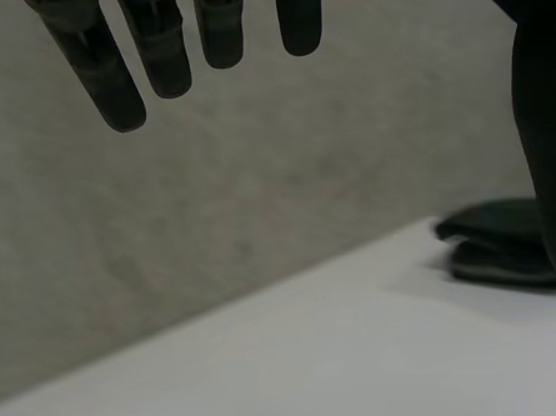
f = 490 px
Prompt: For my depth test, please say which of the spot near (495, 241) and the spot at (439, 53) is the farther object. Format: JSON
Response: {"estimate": "spot at (439, 53)"}

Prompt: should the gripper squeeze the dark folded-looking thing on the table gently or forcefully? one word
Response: gently

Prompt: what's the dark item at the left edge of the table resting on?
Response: the dark item is actually over on the right, resting on the white surface.

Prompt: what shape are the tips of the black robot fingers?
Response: rounded, blunt ends

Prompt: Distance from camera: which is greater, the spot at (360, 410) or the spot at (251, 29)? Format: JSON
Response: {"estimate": "spot at (251, 29)"}

